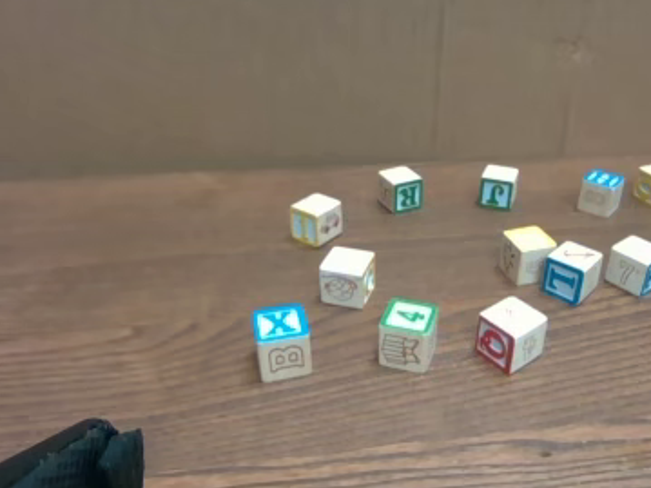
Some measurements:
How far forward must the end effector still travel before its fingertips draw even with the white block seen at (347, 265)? Approximately 28.3 cm.
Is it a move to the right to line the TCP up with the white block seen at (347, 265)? no
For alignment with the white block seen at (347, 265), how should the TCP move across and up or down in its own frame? Left: 4.1 cm and down: 11.6 cm.
